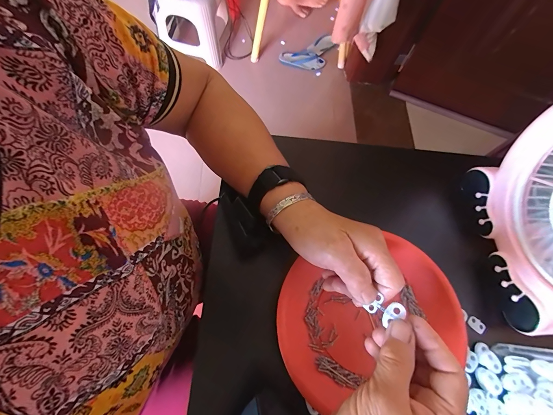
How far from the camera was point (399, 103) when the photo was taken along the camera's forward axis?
55.02 inches

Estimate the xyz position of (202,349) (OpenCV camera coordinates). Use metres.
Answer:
(-0.084, 0.160, 0.311)

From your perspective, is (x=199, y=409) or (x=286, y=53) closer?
(x=199, y=409)

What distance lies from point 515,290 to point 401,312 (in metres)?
0.19

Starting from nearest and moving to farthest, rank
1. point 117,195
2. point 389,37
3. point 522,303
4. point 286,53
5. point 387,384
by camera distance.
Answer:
point 387,384
point 117,195
point 522,303
point 389,37
point 286,53

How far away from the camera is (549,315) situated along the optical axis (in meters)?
0.28

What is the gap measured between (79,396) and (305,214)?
21.6 cm

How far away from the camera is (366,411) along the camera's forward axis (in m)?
0.18

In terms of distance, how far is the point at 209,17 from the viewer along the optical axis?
47.34 inches

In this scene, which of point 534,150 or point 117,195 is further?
point 534,150

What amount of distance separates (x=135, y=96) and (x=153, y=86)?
2.0 centimetres

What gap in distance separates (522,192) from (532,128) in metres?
0.07

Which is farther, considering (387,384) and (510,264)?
(510,264)

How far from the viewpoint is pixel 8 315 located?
0.16 metres

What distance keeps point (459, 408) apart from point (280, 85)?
156.2cm

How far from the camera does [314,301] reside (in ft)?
1.03

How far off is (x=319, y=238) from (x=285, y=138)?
0.21m

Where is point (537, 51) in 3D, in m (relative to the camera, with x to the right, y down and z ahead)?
(1.027, -0.614, 1.085)

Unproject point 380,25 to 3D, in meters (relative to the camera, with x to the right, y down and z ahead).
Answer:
(0.384, -0.671, 1.014)

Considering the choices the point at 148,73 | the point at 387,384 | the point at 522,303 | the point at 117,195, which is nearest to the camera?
the point at 387,384

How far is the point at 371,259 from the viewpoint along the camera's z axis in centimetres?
22.9

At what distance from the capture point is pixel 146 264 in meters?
0.25

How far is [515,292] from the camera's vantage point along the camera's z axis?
12.11 inches
